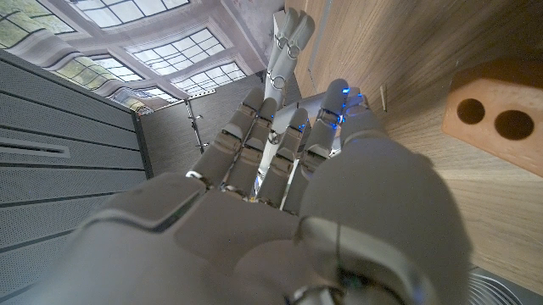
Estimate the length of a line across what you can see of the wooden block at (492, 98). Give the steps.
Real size ≈ 6.9 cm
Edge pixels: (492, 61), (492, 153)
Size in the image = 153 − 61 = 92 px
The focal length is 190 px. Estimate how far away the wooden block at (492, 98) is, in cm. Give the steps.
Distance from the camera = focal length × real size ÷ size in the image = 190 × 6.9 ÷ 92 = 14.2 cm
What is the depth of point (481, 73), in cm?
14.8
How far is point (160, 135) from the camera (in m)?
2.028
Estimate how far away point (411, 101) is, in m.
0.259
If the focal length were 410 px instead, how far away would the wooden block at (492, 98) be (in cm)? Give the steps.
Distance from the camera = focal length × real size ÷ size in the image = 410 × 6.9 ÷ 92 = 30.8 cm
